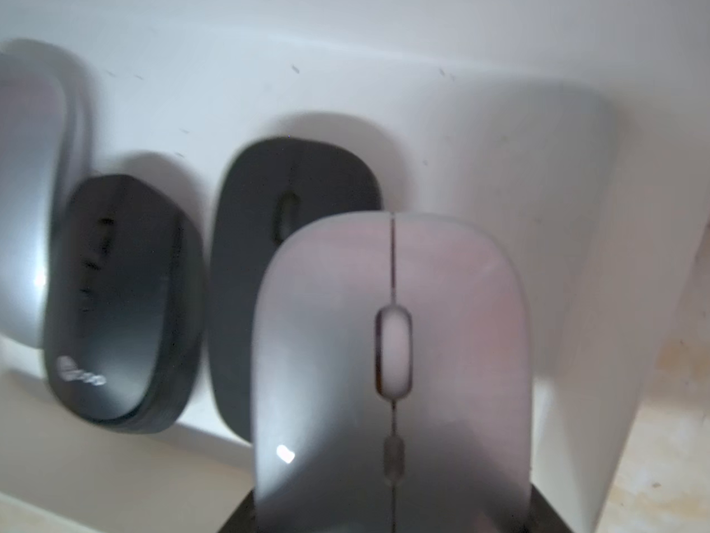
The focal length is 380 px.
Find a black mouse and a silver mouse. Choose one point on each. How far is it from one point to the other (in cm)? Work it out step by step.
Black mouse: at (124, 312), depth ≈ 13.2 cm
Silver mouse: at (393, 380), depth ≈ 6.9 cm
Gap across the image ≈ 9.4 cm
Depth gap = 13.2 − 6.9 = 6.3 cm
Total distance = √(gap across the image² + depth gap²) = √(9.4² + 6.3²) = 11.3 cm
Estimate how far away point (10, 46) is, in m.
0.156
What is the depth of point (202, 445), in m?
0.171
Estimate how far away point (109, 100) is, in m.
0.151
